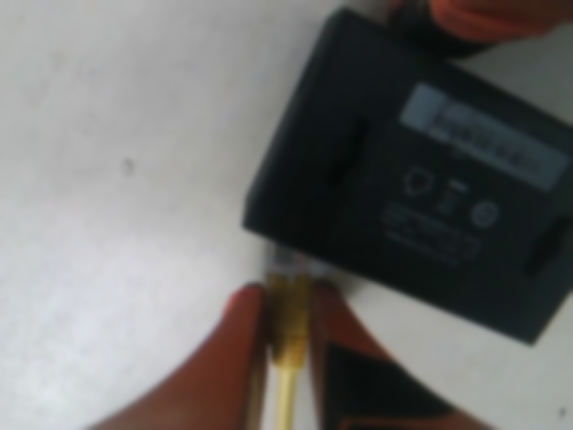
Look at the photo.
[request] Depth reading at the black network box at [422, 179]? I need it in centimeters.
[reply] 9.8 cm
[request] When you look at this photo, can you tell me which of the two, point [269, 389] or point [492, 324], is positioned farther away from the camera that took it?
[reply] point [269, 389]
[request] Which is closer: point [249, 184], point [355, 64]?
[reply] point [355, 64]
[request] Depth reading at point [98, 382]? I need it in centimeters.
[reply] 13.8 cm
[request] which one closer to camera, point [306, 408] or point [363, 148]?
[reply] point [363, 148]
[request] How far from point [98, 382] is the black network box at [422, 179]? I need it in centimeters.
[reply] 11.5 cm
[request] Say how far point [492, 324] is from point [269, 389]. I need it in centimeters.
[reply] 6.9 cm
